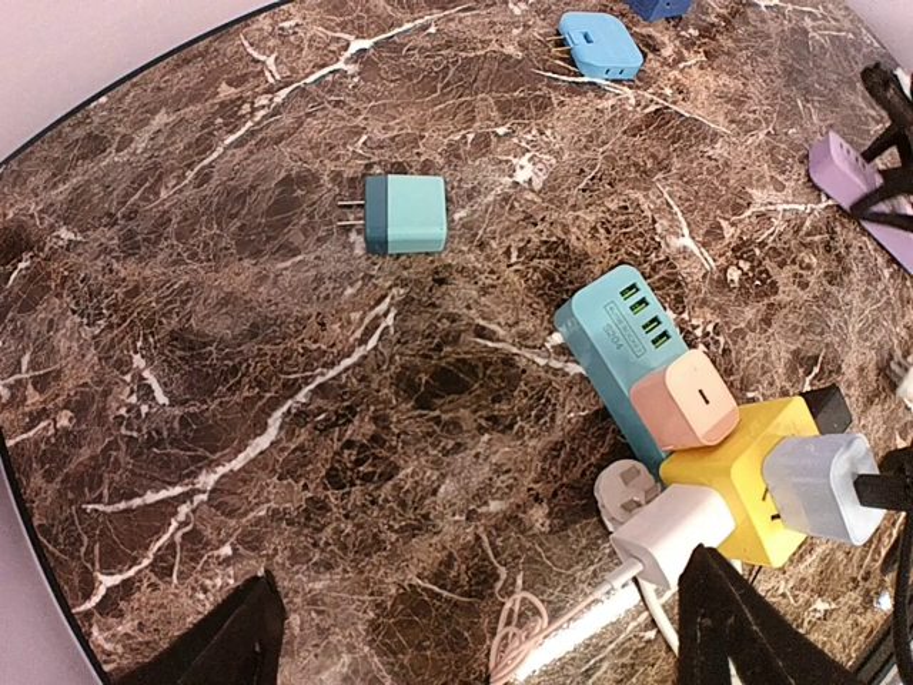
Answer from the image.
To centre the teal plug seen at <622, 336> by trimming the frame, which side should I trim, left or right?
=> left
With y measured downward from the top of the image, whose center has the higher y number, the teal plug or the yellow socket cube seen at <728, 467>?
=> the yellow socket cube
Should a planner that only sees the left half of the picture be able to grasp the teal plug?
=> no
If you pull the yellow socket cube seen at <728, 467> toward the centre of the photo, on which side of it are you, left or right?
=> left
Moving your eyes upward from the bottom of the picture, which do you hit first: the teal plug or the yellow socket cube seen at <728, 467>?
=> the yellow socket cube
